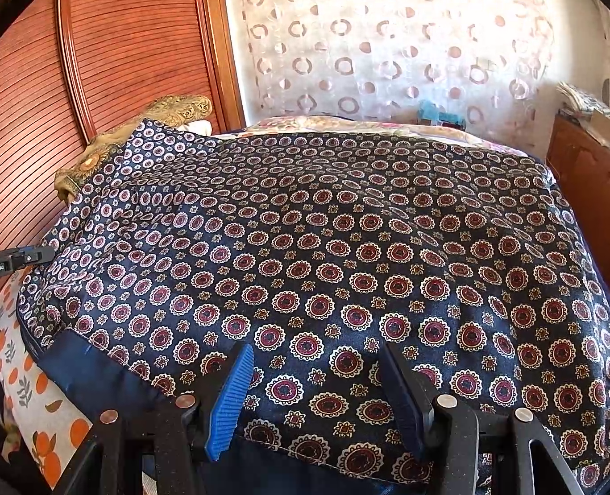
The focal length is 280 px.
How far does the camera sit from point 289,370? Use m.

Its depth is about 0.116 m.

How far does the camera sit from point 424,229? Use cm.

The depth is 17.8 cm.

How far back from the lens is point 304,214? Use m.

0.204 m.

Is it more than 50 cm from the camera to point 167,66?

Yes.

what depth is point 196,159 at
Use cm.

31.9 cm.

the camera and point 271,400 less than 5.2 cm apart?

No.

